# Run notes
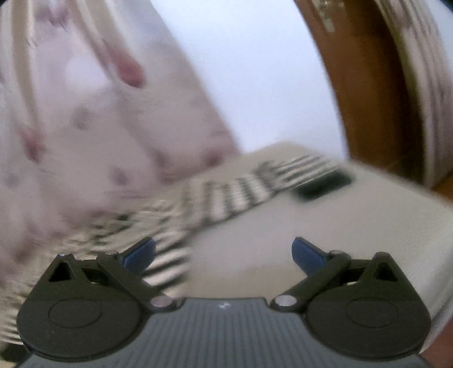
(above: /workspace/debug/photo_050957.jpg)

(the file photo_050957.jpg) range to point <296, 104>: 0.578 m
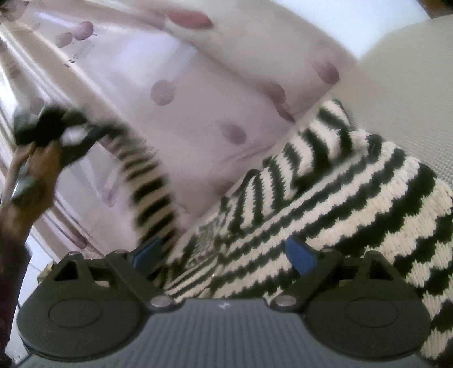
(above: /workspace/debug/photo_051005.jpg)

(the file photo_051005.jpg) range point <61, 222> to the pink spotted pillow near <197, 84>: 0.807 m
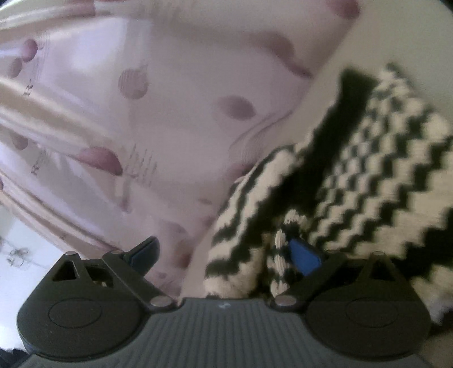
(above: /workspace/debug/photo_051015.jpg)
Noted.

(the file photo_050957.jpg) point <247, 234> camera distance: 0.326 m
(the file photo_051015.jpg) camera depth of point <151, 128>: 0.452 m
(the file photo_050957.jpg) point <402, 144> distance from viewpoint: 0.687 m
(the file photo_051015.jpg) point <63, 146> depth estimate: 0.436 m
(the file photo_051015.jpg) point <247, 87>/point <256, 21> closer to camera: point <256, 21>
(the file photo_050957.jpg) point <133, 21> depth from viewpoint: 0.389 m
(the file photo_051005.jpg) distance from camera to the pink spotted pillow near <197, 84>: 0.508 m
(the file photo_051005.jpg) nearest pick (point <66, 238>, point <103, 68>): point <103, 68>
